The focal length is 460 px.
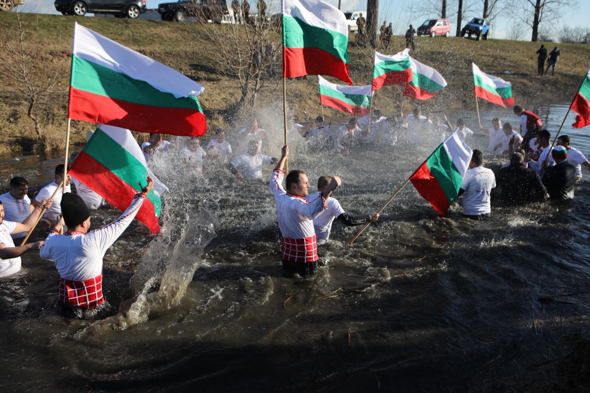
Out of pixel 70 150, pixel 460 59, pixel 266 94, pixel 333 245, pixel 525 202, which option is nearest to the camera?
pixel 333 245

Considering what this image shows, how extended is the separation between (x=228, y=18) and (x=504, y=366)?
52.6ft

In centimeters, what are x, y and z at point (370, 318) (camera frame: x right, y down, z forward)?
(90, 146, 548)

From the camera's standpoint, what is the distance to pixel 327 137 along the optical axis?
15.6 metres

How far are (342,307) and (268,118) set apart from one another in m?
12.0

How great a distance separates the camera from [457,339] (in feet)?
16.5

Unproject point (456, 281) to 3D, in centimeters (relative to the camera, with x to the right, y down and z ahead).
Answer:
(231, 121, 653)

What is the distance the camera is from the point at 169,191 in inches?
418

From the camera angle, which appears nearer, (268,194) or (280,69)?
(268,194)

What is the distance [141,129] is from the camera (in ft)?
18.3

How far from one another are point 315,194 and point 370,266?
1916 millimetres

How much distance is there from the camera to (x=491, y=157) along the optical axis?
1445cm

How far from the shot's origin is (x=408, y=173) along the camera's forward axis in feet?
42.7

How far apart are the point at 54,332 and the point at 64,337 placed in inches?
7.5

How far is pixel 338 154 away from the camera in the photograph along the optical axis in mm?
15148

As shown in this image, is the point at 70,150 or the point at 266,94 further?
the point at 266,94

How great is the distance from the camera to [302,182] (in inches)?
219

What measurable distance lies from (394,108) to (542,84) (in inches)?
572

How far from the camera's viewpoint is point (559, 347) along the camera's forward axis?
4.86 m

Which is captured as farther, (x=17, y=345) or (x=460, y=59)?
(x=460, y=59)

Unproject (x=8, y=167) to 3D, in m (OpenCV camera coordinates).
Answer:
(-7.96, -0.79, 12.70)

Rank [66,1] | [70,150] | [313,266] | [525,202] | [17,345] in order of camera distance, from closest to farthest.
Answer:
[17,345] → [313,266] → [525,202] → [70,150] → [66,1]

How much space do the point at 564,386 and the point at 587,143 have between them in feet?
53.7
